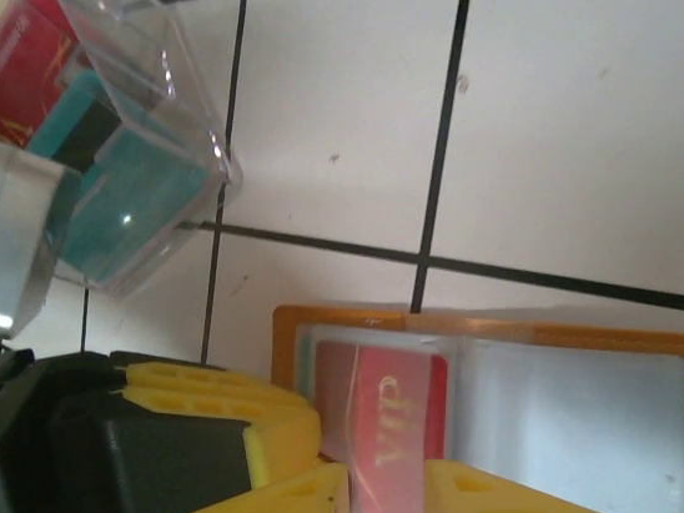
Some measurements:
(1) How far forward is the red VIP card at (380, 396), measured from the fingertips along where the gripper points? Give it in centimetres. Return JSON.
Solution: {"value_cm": 6.1}
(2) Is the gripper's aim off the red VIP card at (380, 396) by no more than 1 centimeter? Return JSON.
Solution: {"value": false}
